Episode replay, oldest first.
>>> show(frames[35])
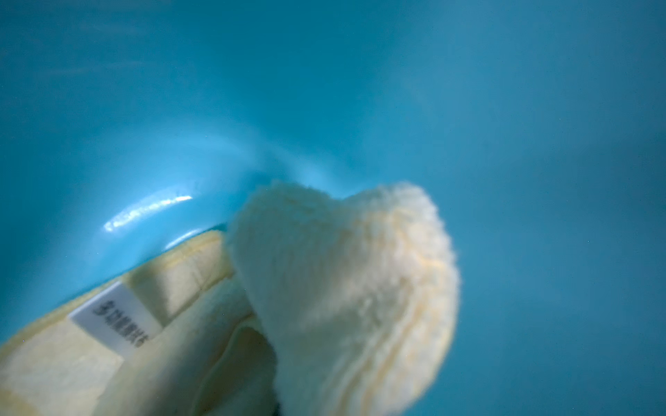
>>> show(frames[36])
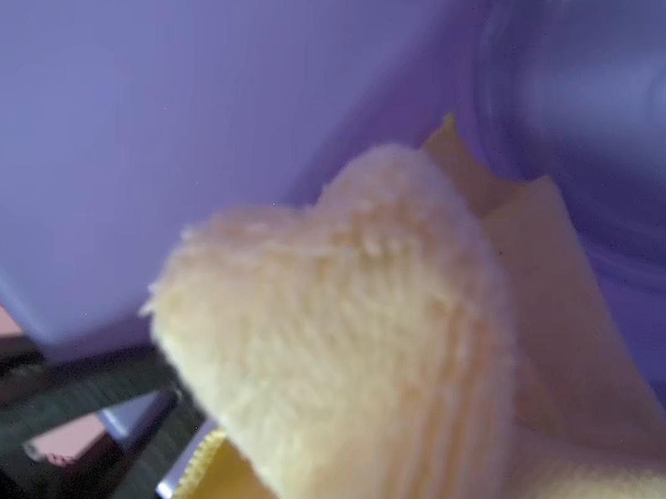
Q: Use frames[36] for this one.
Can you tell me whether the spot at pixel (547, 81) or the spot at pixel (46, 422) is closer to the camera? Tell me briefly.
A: The spot at pixel (46, 422) sits closer.
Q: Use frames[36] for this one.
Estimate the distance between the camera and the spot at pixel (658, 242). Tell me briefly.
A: About 175 millimeters from the camera.
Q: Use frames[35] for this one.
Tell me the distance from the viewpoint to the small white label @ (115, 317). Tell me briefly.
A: 95 millimeters.
